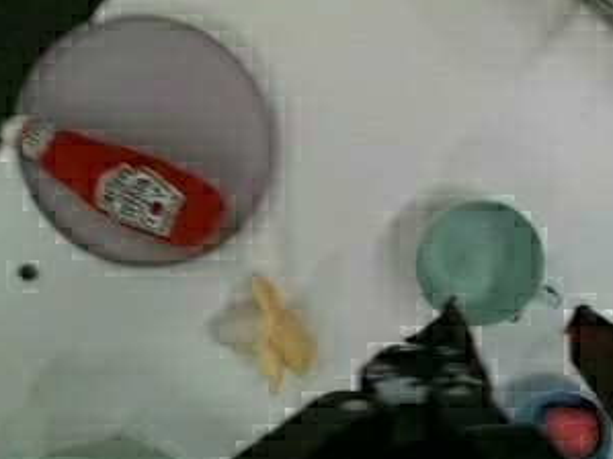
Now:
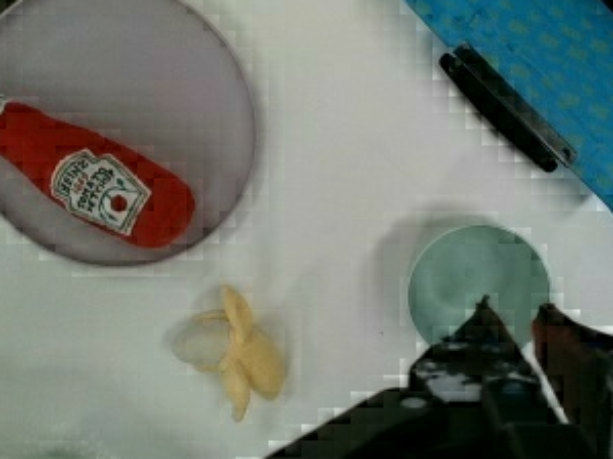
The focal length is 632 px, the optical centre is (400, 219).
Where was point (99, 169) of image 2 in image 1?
[137, 179]
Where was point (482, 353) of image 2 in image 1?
on the gripper
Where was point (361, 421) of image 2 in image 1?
on the gripper
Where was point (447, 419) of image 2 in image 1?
on the gripper
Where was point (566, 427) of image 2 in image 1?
on the gripper
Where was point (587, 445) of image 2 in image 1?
on the gripper
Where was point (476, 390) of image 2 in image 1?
on the gripper
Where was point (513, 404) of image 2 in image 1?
on the gripper
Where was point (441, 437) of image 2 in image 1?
on the gripper
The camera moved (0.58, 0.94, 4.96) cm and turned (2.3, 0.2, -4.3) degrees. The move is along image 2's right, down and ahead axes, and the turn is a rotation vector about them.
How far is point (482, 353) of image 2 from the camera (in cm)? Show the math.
In image 1: it moves with the camera, so can't triangulate
Estimated depth ~ 13.2 cm
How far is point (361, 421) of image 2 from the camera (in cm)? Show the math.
In image 1: it moves with the camera, so can't triangulate
Estimated depth ~ 10.1 cm
